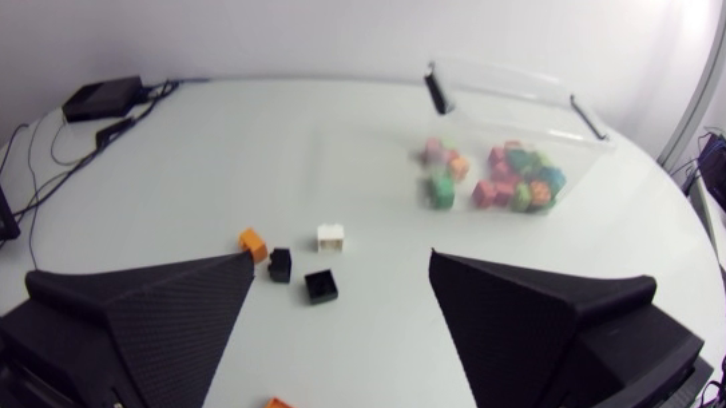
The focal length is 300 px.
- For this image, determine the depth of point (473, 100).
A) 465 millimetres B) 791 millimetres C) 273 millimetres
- A)
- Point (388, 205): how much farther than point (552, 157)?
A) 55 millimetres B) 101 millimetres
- B)
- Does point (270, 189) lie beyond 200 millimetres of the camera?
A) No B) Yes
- B)
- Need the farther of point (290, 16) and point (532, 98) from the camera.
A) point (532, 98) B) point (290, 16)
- B)
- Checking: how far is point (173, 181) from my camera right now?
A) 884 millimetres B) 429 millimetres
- B)
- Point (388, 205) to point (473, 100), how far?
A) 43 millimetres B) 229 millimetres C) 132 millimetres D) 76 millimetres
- B)
